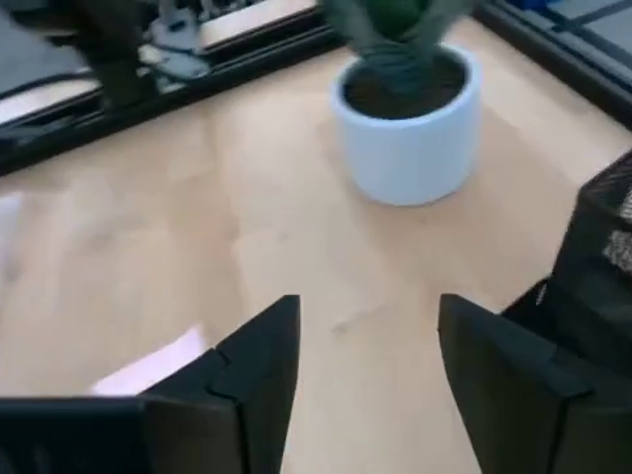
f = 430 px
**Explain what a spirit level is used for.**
A spirit level is used to check whether a surface is perfectly horizontal or vertical.

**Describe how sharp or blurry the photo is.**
Blurry and low in detail

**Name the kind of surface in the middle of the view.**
A light wooden tabletop

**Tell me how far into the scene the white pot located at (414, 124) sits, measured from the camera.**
248mm

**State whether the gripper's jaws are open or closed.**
The gripper's jaws are open, with a gap between them.

